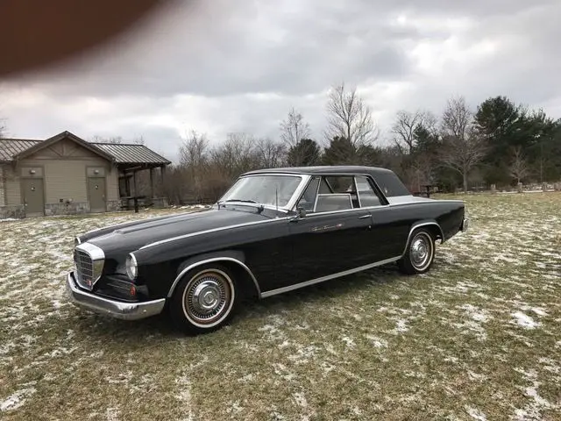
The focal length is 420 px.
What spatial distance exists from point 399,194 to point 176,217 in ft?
10.0

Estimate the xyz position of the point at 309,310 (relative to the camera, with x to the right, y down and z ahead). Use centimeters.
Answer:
(31, 105, 438)

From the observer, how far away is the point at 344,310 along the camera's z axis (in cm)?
437

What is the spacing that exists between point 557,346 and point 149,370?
323 cm

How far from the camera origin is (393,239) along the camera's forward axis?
5.37 m

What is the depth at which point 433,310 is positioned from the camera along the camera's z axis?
4.28 m

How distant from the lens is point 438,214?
601cm

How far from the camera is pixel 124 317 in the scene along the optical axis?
11.2 ft

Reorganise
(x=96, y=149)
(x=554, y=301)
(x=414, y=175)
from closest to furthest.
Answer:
(x=554, y=301) → (x=96, y=149) → (x=414, y=175)

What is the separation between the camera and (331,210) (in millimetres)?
4840

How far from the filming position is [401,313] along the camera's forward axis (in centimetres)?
423

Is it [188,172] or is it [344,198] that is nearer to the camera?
[344,198]

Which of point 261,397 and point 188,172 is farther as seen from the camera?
point 188,172

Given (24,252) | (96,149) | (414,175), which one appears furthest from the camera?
(414,175)

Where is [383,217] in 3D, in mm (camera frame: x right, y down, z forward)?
(1299, 94, 5266)

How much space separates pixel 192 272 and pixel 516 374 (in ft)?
8.63

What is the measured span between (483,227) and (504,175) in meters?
35.6

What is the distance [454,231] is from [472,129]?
3659cm

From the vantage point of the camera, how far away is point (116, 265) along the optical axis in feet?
11.9

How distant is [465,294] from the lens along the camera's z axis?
189 inches

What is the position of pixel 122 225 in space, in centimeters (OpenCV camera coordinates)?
(-174, 17, 459)

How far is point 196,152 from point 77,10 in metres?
41.1
